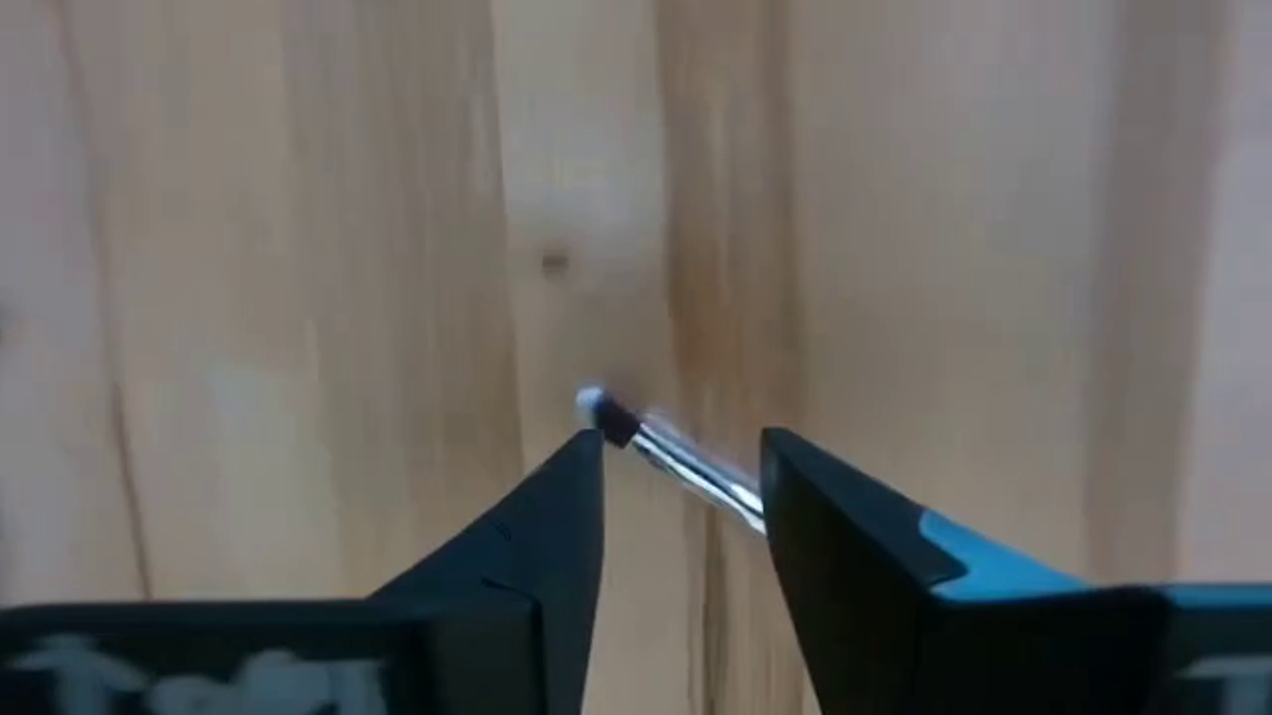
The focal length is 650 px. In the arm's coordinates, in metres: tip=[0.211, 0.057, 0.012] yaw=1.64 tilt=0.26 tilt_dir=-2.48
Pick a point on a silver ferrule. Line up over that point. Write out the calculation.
Silver ferrule: pixel (684, 461)
Going straight down, the gripper lands at: (696, 458)
Gap right in the image ≈ -0.002 m
Gap up in the image ≈ -0.001 m
Image right, in the arm's axes = (cos(yaw), sin(yaw)) = (cos(1.64), sin(1.64)) = (-0.069, 0.998)
Image up, in the arm's axes = (-sin(yaw), cos(yaw)) = (-0.998, -0.069)
Move = gap right * image right + gap up * image up = -0.002 * (-0.069, 0.998) + (-0.001) * (-0.998, -0.069) = (0.001, -0.002) m
New position = tip + move = (0.211, 0.057) + (0.001, -0.002) = (0.212, 0.055) m
Distance to move = sqrt(0.001^2 + (-0.002)^2) = 0.002 m
Lined up to begin with (within 0.02 m)? 0.002 < 0.02, so yes
